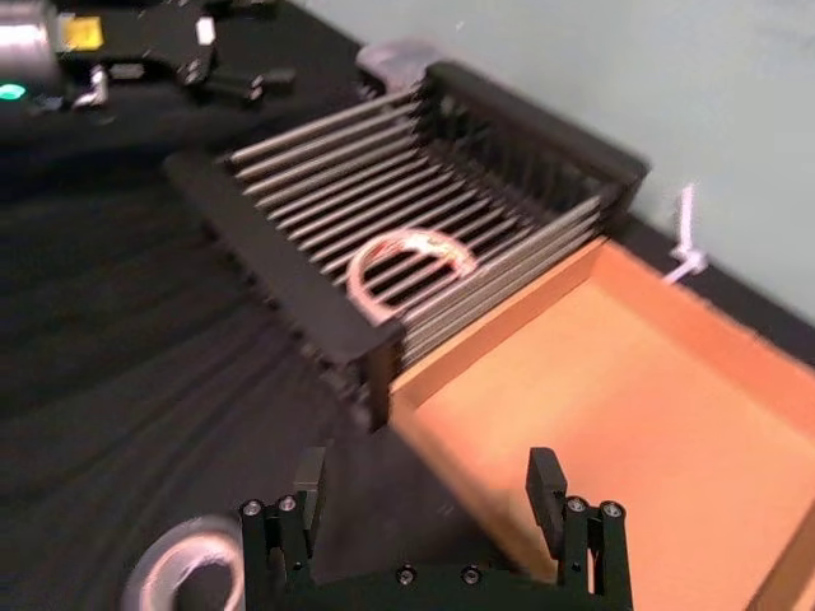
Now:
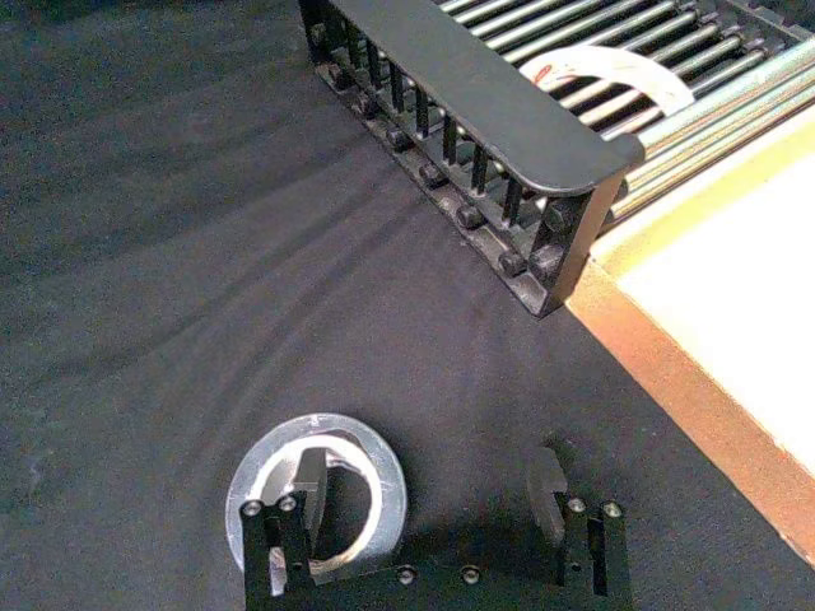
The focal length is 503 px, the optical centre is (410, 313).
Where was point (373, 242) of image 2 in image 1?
[251, 383]
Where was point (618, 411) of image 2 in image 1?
[423, 497]
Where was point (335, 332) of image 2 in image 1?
[218, 456]
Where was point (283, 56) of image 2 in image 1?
[185, 235]
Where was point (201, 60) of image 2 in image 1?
[118, 239]
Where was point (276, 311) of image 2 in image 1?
[173, 442]
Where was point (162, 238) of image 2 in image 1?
[79, 389]
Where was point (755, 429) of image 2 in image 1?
[494, 500]
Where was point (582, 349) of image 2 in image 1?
[400, 453]
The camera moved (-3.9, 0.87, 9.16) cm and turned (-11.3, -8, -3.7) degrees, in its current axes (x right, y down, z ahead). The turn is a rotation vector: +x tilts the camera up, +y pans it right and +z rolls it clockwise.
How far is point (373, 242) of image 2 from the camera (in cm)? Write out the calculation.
Same point in image 1: (251, 383)
Lens distortion: small
Corrected for the turn = (251, 383) rotated by (11.3, 8, 3.7) degrees = (325, 275)
Disparity in x = 325 - 373 = -48 px
Pixels from centre = 325 - 410 = -85 px
Depth = (focal length * move right - pixels from centre * move ahead) / disparity = (503 * (-3.9) - (-85) * 9.16) / (-48) = (-1961.7 - (-778.6)) / (-48) = -1183.1 / (-48) = 24.6 cm
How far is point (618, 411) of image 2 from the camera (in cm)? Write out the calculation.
Same point in image 1: (423, 497)
Lens distortion: small
Corrected for the turn = (423, 497) rotated by (11.3, 8, 3.7) degrees = (483, 395)
Disparity in x = 483 - 618 = -135 px
Pixels from centre = 483 - 410 = 73 px
Depth = (focal length * move right - pixels from centre * move ahead) / disparity = (503 * (-3.9) - 73 * 9.16) / (-135) = (-1961.7 - 668.68) / (-135) = -2630.38 / (-135) = 19.5 cm
